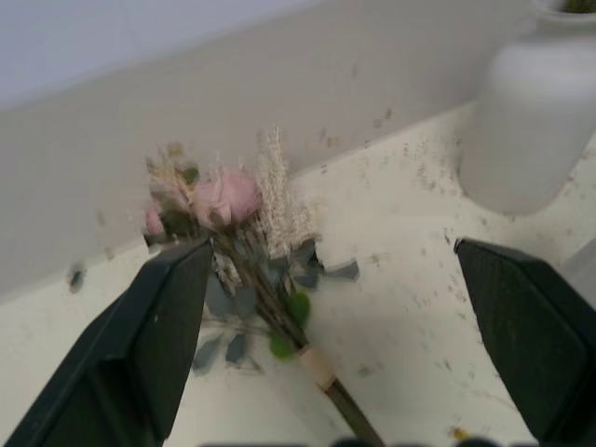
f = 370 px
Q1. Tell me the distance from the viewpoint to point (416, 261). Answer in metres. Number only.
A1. 0.285

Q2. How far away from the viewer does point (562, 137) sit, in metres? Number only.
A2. 0.226

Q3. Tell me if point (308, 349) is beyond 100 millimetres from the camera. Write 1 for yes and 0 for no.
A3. 1

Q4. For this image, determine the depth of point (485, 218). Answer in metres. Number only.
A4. 0.301

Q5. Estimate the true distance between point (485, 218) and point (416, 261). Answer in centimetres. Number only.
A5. 7.3

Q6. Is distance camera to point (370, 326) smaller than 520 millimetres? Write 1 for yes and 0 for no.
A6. 1

